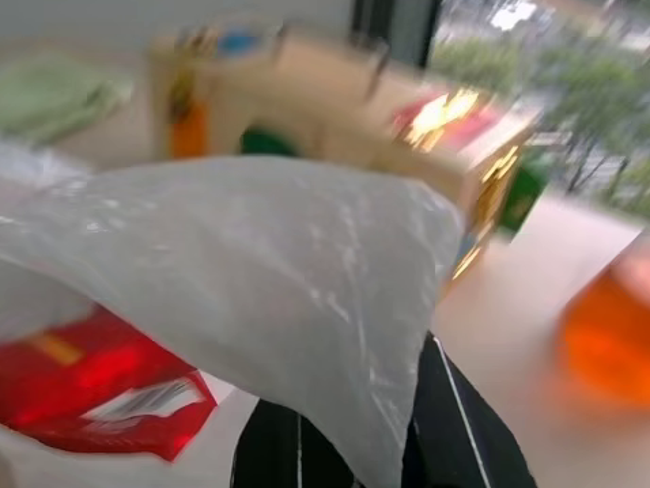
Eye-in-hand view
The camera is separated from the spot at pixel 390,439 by 0.060 m.
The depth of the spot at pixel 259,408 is 0.064 m.
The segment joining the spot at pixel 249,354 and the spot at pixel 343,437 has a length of 0.015 m.
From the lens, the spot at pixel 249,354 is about 0.066 m away.
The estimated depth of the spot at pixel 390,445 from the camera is 0.060 m.
